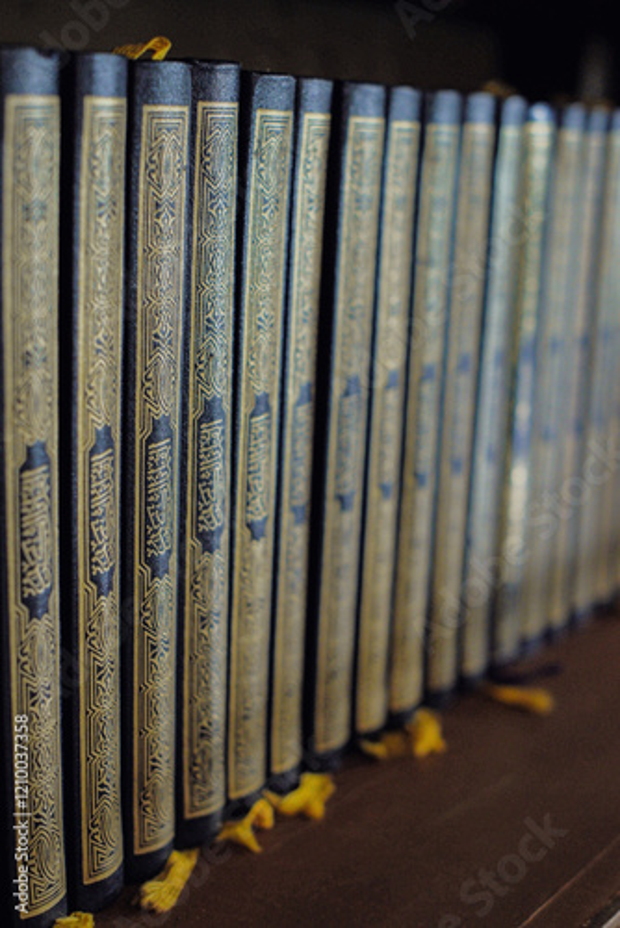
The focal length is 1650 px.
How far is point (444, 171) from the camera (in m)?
0.532
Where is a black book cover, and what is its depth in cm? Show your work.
Location: (90, 477)
Opposite edges: (90, 54), (90, 908)
Apparent size = 908 - 54 = 854 px
Real size ~ 23.5 cm
Distance = focal length * real size / apparent size = 1650 * 23.5 / 854 = 45.4 cm
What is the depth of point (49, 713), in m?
0.459
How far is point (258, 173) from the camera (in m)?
0.471
